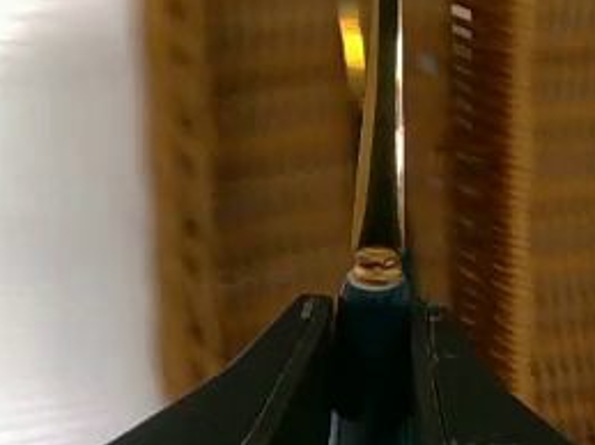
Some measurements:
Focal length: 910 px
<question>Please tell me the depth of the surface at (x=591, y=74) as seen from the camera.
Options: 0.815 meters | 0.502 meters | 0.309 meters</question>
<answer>0.309 meters</answer>
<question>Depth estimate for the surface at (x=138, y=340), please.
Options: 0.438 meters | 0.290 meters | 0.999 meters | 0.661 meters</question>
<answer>0.290 meters</answer>
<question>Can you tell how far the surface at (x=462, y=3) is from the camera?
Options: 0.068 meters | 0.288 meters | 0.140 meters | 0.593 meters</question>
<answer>0.288 meters</answer>
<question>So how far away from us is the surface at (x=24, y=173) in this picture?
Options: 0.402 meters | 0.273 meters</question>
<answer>0.273 meters</answer>
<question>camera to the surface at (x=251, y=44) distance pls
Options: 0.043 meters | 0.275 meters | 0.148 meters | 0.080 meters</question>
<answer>0.275 meters</answer>
